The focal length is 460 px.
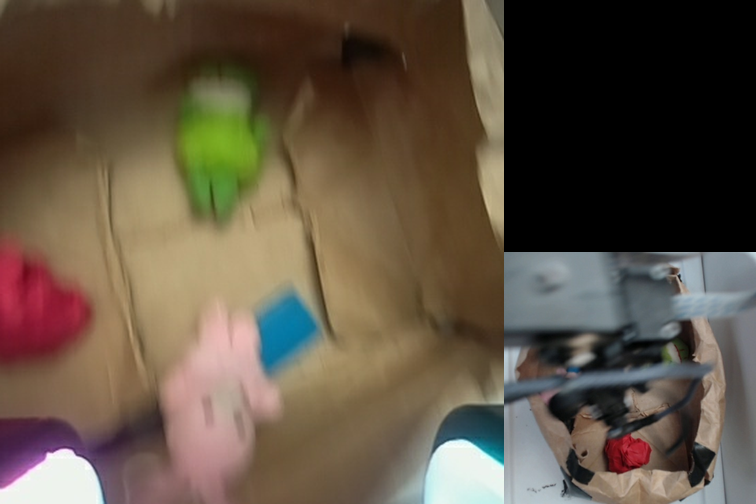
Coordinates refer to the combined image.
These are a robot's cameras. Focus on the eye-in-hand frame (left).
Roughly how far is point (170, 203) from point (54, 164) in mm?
64

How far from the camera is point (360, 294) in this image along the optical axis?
0.254 metres

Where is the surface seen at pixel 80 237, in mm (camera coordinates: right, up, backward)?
(-90, 8, -238)

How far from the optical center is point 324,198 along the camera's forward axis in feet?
0.857

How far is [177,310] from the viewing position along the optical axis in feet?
0.785

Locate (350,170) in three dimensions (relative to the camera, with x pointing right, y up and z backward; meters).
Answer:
(0.056, 0.047, -0.262)

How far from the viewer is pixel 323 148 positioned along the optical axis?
26.4 cm

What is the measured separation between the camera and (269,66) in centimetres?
25.4

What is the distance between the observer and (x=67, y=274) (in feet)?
0.767

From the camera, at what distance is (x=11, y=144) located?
0.784 ft

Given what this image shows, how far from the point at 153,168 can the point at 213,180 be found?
3.5 centimetres

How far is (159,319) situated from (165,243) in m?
0.040

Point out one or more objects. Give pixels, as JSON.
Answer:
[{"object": "pink bunny", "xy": [214, 399]}, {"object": "green plush toy", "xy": [220, 139]}, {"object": "small blue card", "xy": [286, 329]}, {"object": "brown paper bag", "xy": [410, 216]}, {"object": "red cloth ball", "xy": [18, 304]}]

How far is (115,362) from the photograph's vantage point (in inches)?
8.99

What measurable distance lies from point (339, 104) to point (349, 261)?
8.8cm
